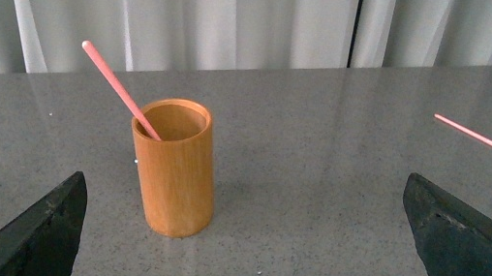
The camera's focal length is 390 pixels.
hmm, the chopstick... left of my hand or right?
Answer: left
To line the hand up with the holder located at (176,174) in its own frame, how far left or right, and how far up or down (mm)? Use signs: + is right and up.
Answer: -37, -174
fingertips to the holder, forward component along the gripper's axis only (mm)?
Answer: 200
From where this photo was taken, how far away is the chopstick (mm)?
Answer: 356
